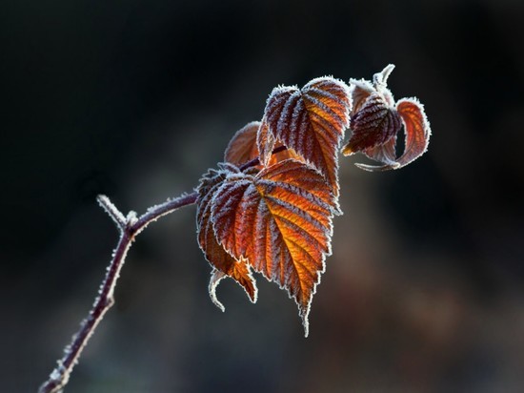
At full length, the orange leaf seen at column 278, row 226 measures close to 2 in.
